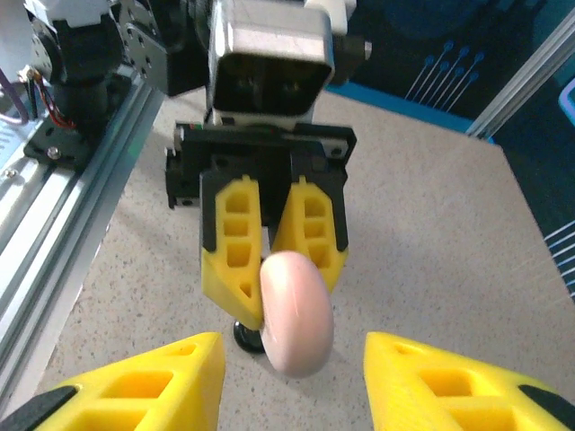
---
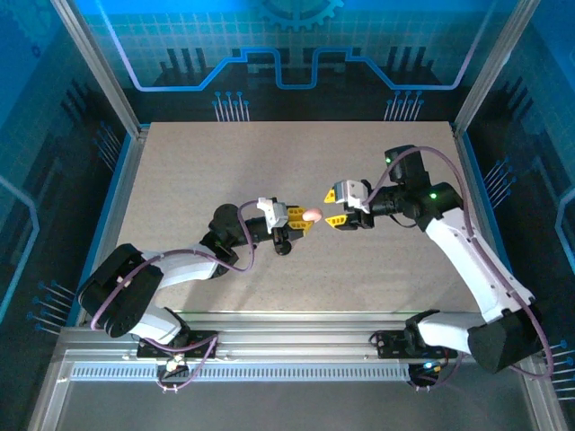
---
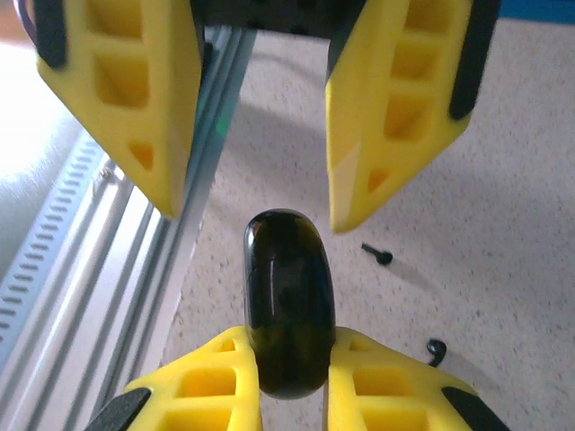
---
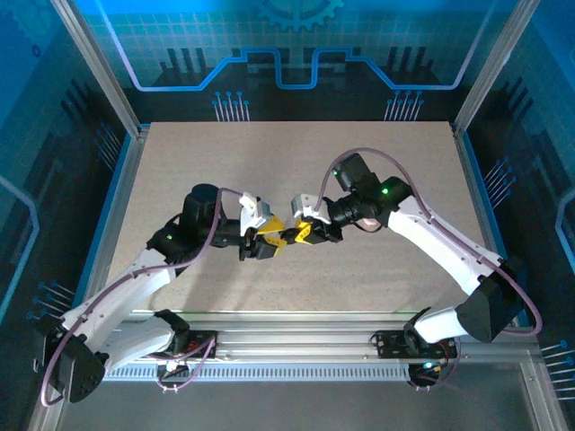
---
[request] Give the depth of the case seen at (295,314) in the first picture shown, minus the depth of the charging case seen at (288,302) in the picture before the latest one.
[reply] 5.0cm
